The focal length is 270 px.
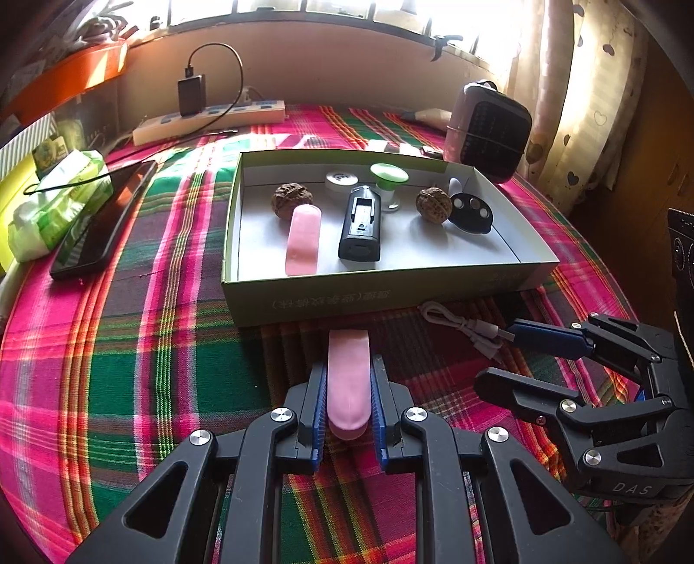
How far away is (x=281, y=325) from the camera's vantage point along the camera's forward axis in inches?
5.43

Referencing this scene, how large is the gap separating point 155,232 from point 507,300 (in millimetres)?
279

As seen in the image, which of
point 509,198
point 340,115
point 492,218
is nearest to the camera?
point 492,218

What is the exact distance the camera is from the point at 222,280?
103 millimetres

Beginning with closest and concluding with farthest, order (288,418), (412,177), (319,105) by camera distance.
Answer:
(288,418) → (412,177) → (319,105)

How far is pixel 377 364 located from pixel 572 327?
0.411 ft

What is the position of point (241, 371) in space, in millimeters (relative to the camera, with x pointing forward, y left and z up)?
(120, 52, -37)

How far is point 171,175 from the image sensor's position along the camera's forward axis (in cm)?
21.7

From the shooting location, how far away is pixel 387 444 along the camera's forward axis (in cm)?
7.0

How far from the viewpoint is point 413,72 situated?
43.2cm

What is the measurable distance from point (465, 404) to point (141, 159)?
431mm

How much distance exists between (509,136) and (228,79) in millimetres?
509

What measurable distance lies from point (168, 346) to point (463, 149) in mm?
361

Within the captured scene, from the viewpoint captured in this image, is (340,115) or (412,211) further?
(340,115)

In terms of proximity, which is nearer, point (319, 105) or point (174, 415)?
point (174, 415)

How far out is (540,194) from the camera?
0.377 meters

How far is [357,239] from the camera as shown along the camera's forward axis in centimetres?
15.9

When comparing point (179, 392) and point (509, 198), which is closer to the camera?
point (179, 392)

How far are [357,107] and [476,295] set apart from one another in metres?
0.522

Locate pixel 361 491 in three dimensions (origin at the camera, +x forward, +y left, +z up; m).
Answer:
(0.094, -0.006, -0.086)

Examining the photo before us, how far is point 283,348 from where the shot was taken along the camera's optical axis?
0.431ft

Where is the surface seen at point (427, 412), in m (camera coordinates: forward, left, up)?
(0.078, -0.026, -0.038)

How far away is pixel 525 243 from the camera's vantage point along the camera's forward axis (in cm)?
20.1
